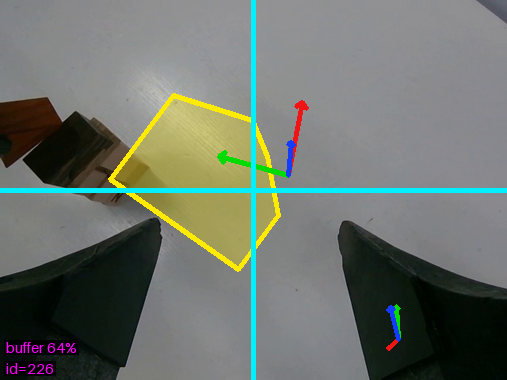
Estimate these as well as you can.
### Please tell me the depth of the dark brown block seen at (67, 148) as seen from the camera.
25.5 centimeters

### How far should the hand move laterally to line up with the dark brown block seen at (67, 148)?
15.5 centimeters to the left

